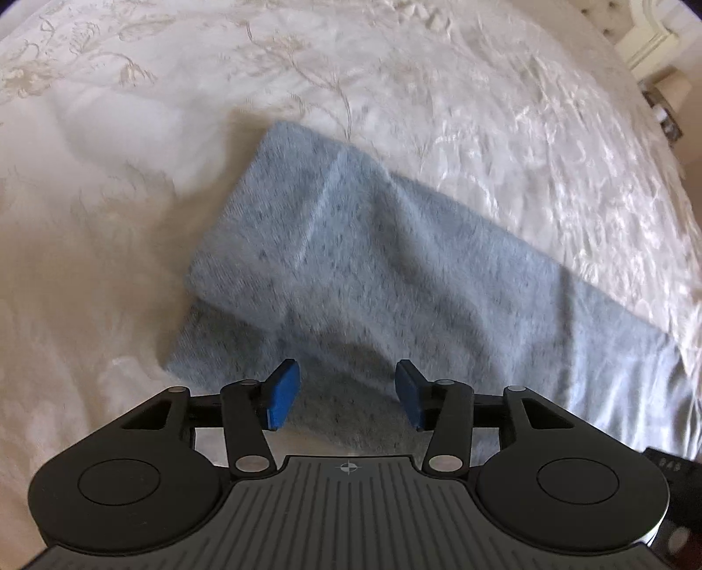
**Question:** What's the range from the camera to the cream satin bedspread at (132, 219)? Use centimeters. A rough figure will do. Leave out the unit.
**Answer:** 16

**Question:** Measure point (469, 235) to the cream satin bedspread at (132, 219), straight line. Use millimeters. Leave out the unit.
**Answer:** 230

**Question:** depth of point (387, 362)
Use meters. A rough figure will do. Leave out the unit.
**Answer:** 0.18

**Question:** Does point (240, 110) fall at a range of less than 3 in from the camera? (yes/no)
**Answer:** No.

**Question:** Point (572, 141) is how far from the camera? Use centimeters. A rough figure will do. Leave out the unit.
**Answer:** 36

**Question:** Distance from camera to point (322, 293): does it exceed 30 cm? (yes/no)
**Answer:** No.

